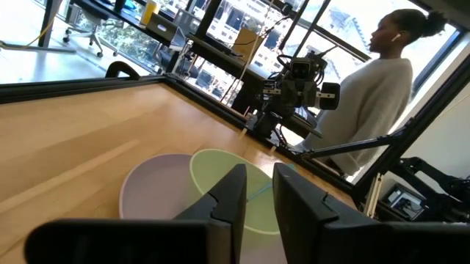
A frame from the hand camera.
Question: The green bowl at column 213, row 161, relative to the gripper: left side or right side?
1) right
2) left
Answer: 2) left

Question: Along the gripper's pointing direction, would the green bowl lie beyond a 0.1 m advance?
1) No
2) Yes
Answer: 2) Yes

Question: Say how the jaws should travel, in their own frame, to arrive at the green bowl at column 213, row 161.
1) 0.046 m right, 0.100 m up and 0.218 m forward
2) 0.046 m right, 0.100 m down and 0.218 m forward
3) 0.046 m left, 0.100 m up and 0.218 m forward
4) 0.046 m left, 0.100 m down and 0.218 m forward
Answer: 4) 0.046 m left, 0.100 m down and 0.218 m forward

